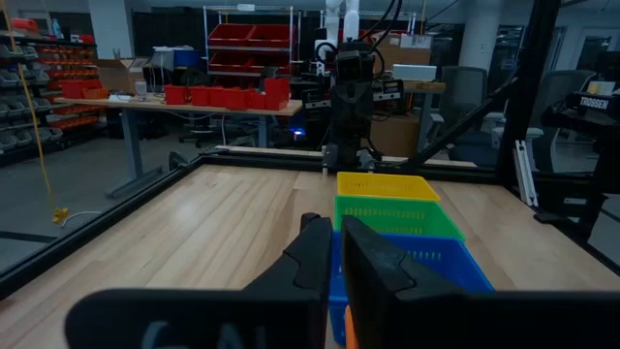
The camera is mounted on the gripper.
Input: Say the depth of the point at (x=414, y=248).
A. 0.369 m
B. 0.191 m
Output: A. 0.369 m
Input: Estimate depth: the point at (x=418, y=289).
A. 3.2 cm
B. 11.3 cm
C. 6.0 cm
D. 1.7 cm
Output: C. 6.0 cm
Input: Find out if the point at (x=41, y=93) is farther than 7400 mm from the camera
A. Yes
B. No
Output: B. No
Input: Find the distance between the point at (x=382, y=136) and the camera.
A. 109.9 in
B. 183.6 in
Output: A. 109.9 in
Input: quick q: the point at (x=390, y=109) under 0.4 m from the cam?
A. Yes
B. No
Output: B. No
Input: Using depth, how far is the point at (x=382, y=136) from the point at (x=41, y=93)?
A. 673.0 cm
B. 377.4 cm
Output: B. 377.4 cm
